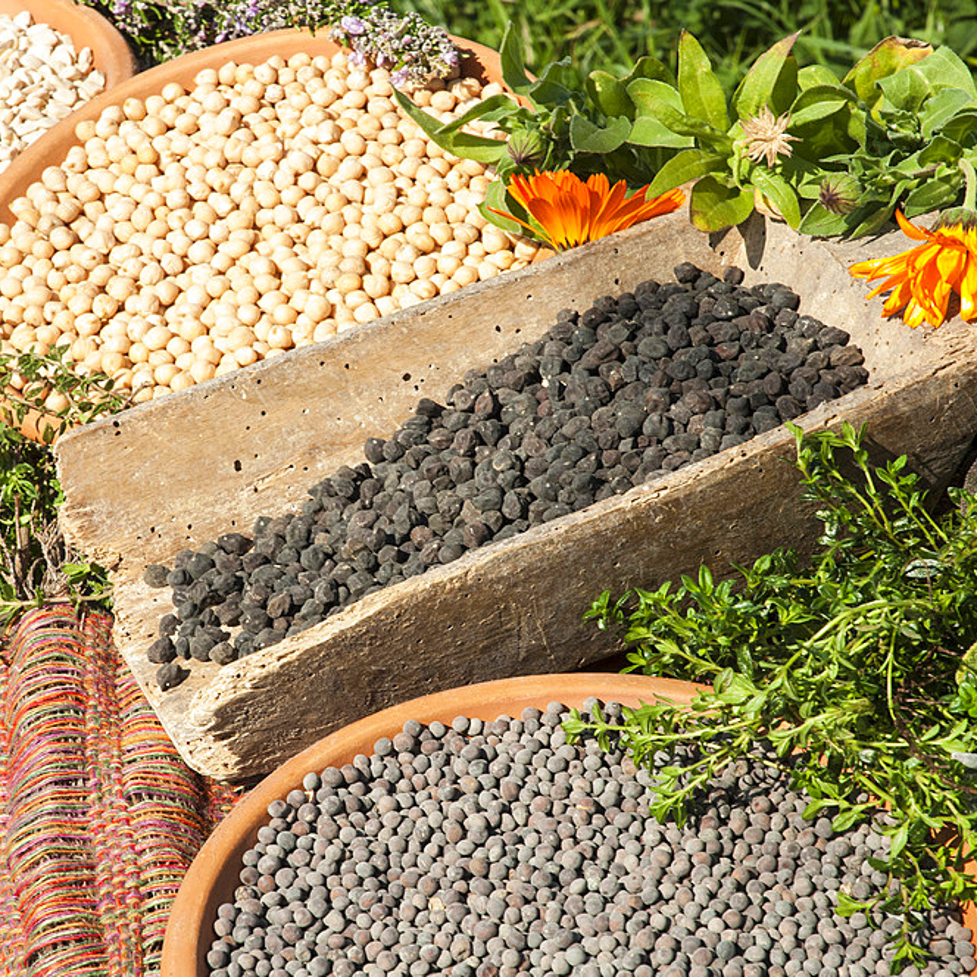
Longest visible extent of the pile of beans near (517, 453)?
22.8 centimeters
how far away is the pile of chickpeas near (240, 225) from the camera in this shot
68.1 centimeters
